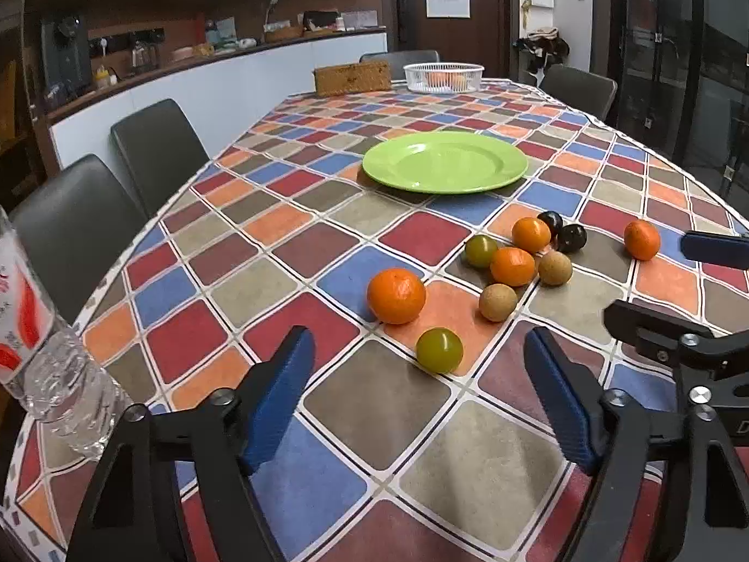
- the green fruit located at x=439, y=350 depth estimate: 19 centimetres
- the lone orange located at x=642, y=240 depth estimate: 26 centimetres
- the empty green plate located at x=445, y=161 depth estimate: 46 centimetres
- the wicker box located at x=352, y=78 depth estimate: 99 centimetres
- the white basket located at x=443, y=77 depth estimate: 89 centimetres
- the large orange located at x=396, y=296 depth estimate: 21 centimetres
